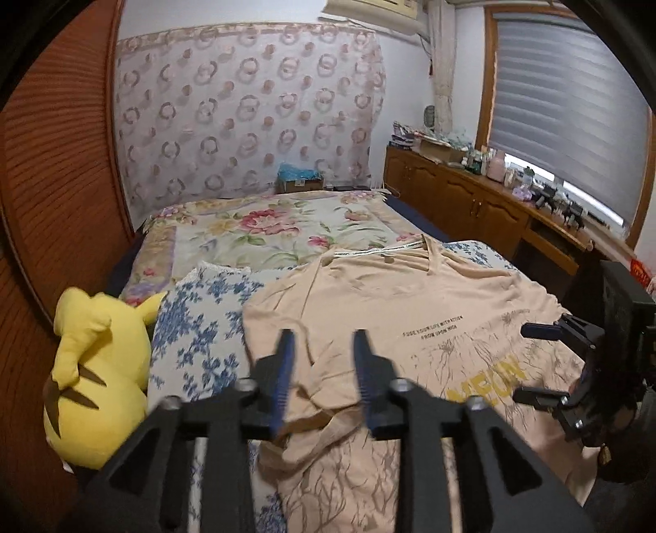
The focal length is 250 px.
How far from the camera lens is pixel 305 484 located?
0.478 ft

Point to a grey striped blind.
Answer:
(565, 107)

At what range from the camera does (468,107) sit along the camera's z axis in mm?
1550

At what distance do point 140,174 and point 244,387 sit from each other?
216.8cm

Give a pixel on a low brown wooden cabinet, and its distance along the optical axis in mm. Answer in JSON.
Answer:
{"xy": [463, 197], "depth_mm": 1487}

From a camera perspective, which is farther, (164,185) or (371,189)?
(371,189)

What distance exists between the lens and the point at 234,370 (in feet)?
0.778

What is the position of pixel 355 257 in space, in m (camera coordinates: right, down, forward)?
(0.049, -0.024, 0.416)

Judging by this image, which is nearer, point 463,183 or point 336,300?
point 336,300

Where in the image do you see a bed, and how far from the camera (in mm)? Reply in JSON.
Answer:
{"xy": [262, 229], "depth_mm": 1085}

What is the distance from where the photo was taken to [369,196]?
59.59 inches

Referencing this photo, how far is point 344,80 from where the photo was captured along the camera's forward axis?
1.636m

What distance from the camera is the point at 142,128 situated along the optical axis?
4.213 ft

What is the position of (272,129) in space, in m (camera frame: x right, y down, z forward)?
(-0.421, -1.127, 1.737)

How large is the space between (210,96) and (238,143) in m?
0.471

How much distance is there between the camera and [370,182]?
2.250 meters

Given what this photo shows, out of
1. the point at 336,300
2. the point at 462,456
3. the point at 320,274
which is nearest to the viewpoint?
the point at 462,456

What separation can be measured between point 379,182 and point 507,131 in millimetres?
1348

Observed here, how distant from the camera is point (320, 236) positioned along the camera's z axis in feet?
3.442

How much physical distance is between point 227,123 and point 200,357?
1906 mm
